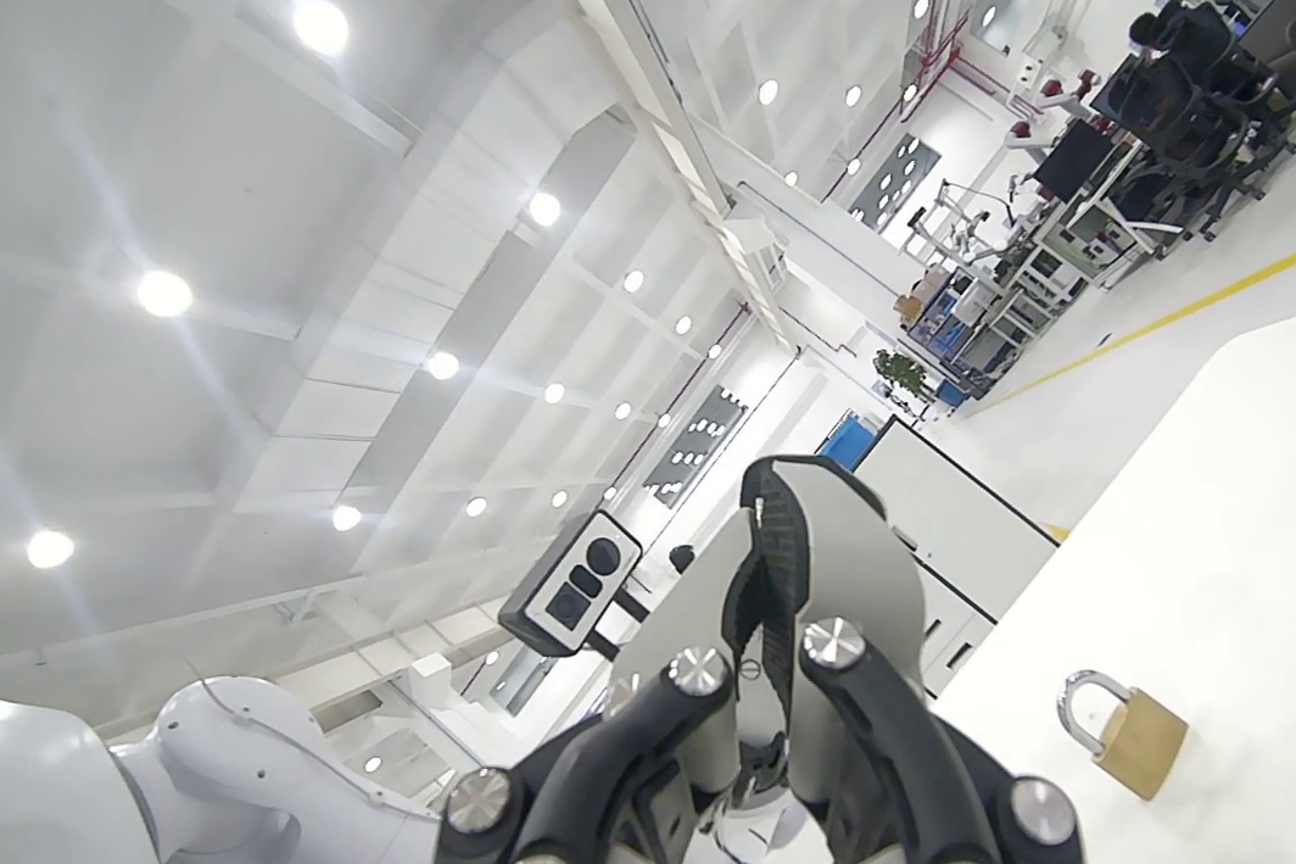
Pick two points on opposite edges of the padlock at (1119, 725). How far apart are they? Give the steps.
Actual size ≈ 4.3 cm
Endpoints: (1094, 760), (1144, 692)
Apparent size = √((1144 − 1094)² + (760 − 692)²) = 84 px
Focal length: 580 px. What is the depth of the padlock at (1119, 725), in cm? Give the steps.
Distance = focal length × actual size ÷ apparent size = 580 × 4.3 ÷ 84 = 29.7 cm
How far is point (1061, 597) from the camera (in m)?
0.501
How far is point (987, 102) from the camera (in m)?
5.892
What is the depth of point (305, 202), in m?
2.566
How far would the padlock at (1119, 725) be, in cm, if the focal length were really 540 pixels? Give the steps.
Distance = focal length × actual size ÷ apparent size = 540 × 4.3 ÷ 84 = 27.6 cm
